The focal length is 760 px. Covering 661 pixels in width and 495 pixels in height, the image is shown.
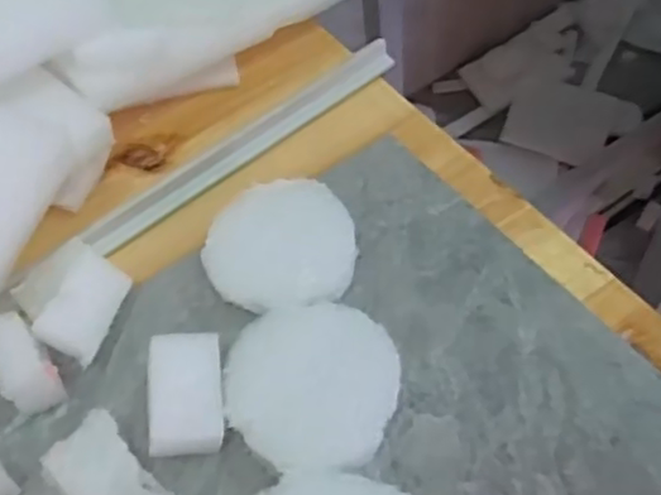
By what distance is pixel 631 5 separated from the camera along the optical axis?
1.464 meters

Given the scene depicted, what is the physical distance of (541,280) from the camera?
1.269 ft

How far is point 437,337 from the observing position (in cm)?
37.4

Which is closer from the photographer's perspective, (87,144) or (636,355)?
(636,355)

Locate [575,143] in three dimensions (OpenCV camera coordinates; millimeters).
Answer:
(415, -177, 1303)

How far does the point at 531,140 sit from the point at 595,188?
0.139 m

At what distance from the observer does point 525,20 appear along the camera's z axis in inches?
57.72

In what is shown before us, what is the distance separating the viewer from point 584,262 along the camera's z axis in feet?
1.326

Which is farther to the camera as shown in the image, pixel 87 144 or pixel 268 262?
pixel 87 144

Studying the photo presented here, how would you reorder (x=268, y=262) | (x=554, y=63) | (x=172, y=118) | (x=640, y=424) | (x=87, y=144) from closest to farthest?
(x=640, y=424) < (x=268, y=262) < (x=87, y=144) < (x=172, y=118) < (x=554, y=63)

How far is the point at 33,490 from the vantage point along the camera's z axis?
34.8 cm

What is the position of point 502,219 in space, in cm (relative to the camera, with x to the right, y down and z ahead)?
(9.4, -1.6, 42.2)

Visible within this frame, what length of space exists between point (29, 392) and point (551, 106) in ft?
3.810

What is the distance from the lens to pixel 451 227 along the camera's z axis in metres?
0.414

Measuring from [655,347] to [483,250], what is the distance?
95mm

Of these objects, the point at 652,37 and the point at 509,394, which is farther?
the point at 652,37

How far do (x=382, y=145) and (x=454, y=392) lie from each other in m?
0.161

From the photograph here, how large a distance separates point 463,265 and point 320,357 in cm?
9.8

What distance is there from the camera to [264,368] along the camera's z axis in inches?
13.72

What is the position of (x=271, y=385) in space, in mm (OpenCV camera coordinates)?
(-27, 63, 344)

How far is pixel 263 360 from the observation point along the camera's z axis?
0.350m

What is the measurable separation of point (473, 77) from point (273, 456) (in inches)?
47.67

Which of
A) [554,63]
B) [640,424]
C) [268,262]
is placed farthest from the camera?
[554,63]
